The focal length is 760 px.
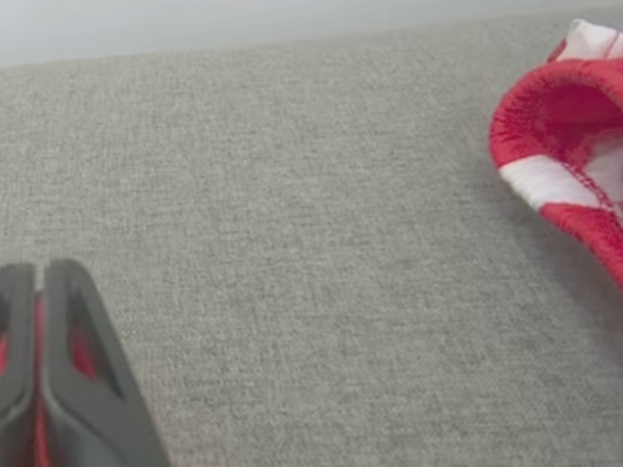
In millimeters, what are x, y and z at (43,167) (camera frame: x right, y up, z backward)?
(-79, 21, -218)

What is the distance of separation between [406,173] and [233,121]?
0.056m

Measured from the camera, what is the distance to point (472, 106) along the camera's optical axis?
0.259 meters

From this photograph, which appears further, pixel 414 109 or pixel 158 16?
pixel 158 16

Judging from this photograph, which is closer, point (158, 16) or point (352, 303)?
point (352, 303)

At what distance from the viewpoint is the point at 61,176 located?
8.45 inches

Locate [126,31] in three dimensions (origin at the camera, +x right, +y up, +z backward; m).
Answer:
(-0.103, 0.117, -0.426)

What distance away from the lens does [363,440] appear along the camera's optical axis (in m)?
0.161

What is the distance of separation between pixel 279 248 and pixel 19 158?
3.45 inches

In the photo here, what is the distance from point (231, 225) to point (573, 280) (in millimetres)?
80

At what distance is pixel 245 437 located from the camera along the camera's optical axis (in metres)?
0.157

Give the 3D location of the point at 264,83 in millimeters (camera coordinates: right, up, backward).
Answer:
(-16, 52, -268)

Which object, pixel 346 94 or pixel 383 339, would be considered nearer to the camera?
pixel 383 339

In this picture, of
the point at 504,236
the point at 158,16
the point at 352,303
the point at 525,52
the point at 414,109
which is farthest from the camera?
the point at 158,16

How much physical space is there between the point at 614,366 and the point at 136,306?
4.06 inches

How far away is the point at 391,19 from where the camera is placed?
46.0cm

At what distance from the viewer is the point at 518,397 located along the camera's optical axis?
0.175 metres

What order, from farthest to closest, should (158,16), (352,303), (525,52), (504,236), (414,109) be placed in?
(158,16) > (525,52) > (414,109) > (504,236) > (352,303)

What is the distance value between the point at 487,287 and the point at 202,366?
0.071 m

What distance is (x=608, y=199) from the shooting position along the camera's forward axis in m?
0.202

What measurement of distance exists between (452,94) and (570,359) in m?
0.109

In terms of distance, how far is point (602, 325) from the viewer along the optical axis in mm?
192

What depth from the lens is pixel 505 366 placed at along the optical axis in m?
0.180
